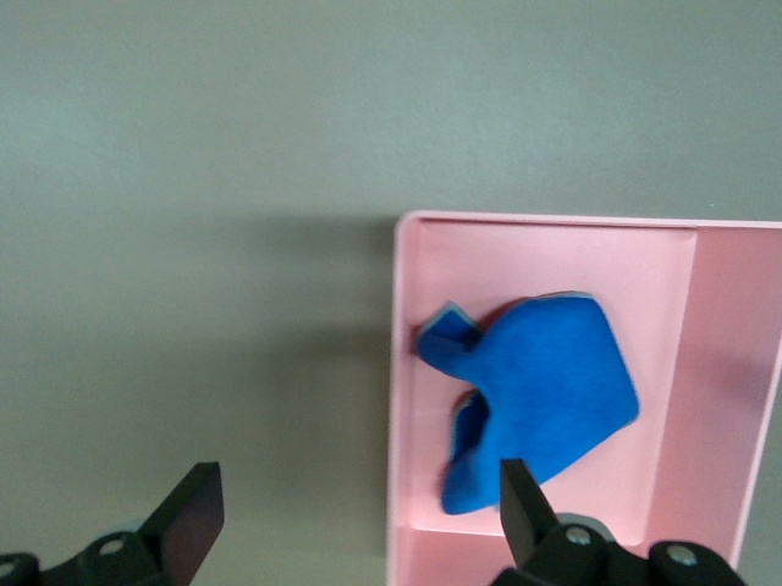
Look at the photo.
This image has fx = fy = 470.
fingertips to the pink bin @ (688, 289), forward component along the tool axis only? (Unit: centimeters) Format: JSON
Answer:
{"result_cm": 22.8}
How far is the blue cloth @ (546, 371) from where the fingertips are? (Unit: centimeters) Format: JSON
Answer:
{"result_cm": 25.0}
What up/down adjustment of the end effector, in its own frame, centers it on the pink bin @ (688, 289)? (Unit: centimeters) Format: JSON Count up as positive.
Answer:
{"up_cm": 3.7}
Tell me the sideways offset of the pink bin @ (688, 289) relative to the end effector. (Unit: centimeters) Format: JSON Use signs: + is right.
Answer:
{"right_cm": 25.7}
